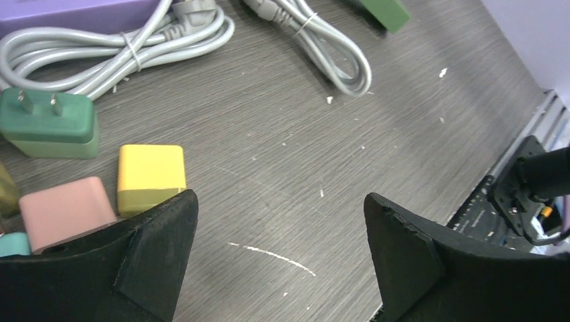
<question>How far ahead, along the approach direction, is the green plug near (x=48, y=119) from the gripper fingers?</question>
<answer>About 0.035 m</answer>
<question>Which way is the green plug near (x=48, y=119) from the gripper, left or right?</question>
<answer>Left</answer>
